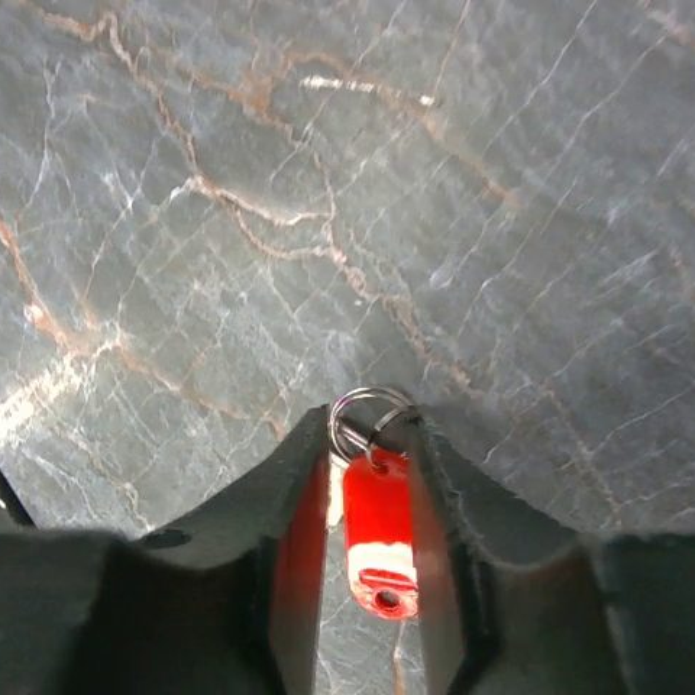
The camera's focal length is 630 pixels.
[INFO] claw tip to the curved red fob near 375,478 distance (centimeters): 1.4
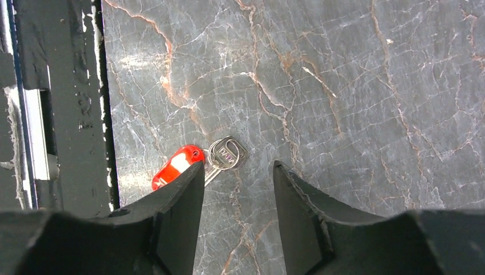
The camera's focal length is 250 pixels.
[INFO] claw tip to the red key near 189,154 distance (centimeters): 5.3
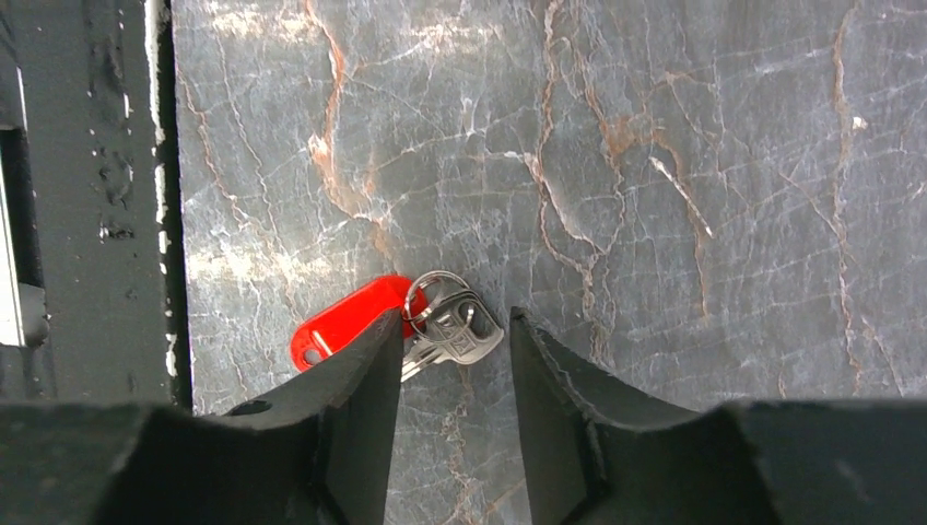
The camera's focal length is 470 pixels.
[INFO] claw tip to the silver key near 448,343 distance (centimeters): 1.1
